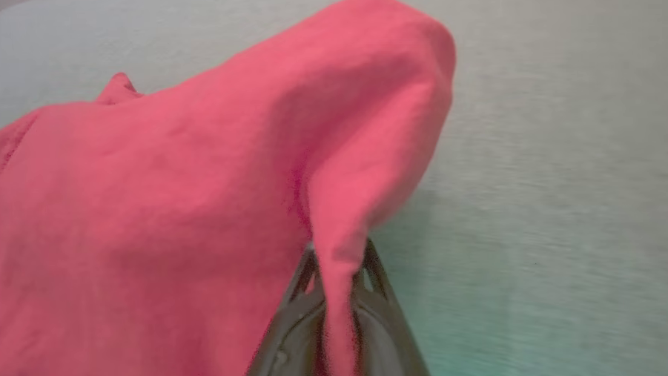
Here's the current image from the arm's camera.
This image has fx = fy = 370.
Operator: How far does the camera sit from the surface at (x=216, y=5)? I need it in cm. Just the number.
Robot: 31.7
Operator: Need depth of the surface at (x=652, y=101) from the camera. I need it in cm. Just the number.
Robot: 17.4
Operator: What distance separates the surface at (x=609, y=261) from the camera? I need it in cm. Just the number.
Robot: 13.1
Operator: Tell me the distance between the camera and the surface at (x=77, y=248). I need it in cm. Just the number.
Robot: 10.5
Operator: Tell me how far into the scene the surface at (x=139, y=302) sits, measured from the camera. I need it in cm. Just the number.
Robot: 9.9
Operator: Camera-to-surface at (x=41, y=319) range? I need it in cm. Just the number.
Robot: 11.5
